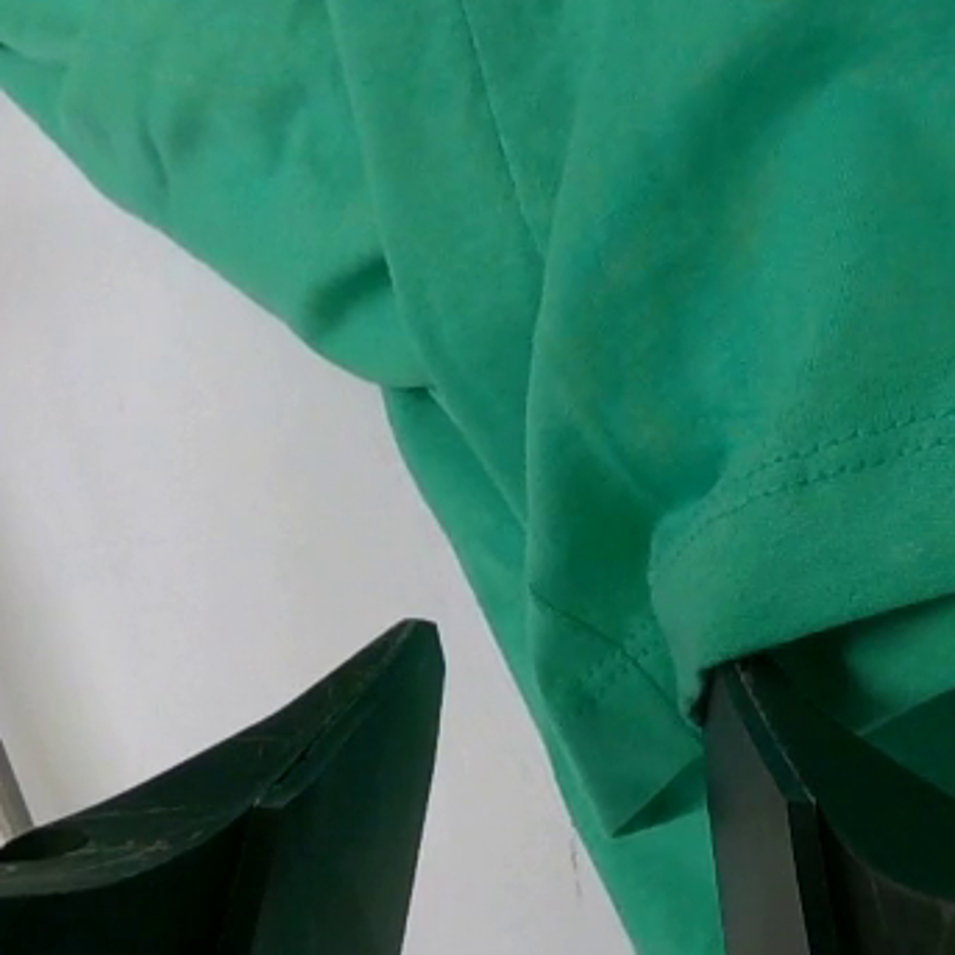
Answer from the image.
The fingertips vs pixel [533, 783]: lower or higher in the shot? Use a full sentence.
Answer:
In the shot, the fingertips appear higher than pixel [533, 783].
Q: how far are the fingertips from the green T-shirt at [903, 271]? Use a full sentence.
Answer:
The green T-shirt at [903, 271] lies roughly 66 mm from the fingertips.
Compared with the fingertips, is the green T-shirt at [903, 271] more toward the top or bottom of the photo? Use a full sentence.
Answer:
The green T-shirt at [903, 271] is nearer the top of the photo than the fingertips.
